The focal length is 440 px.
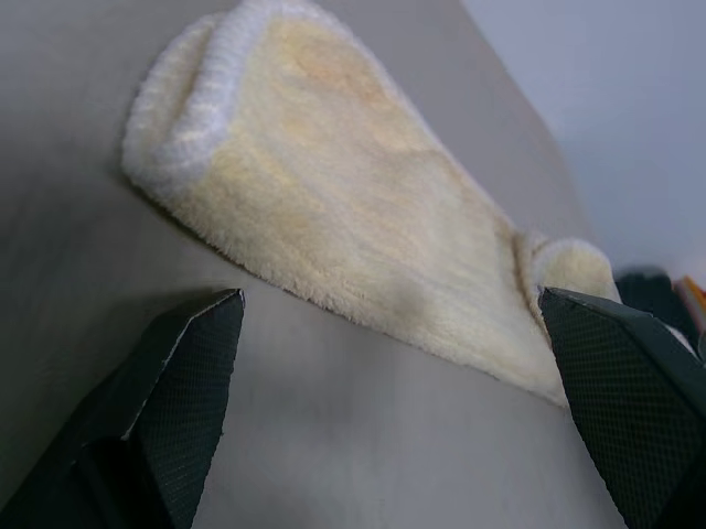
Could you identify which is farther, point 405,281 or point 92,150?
point 405,281

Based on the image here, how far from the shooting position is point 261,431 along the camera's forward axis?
9.8 centimetres

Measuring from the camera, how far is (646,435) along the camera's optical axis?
2.56 inches

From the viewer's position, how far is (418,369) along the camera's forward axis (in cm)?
15.6

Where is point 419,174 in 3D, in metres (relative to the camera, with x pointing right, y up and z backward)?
(0.032, 0.044, -0.207)

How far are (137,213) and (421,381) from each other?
10.8 cm

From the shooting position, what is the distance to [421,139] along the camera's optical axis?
0.23 meters

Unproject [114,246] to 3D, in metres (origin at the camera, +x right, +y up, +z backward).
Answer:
(-0.048, 0.004, -0.086)

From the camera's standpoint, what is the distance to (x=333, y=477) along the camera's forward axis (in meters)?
0.11

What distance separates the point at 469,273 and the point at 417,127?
82mm

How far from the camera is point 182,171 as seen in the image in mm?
92

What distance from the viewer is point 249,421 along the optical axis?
0.10m

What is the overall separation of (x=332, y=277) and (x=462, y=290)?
0.08 m

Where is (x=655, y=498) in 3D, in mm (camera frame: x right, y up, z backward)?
(45, -34, -63)

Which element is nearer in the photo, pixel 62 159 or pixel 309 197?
pixel 62 159

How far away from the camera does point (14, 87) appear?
8.2 centimetres

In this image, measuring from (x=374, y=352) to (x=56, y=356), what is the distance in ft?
0.29

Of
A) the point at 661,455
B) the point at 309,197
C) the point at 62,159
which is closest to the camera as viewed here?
the point at 661,455

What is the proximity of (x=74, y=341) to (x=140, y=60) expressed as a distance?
6.7 cm

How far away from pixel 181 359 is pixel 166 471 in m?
0.02

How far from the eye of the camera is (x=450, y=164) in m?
0.25

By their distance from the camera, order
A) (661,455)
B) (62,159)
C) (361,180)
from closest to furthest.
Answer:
(661,455)
(62,159)
(361,180)

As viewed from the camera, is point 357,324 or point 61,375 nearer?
point 61,375
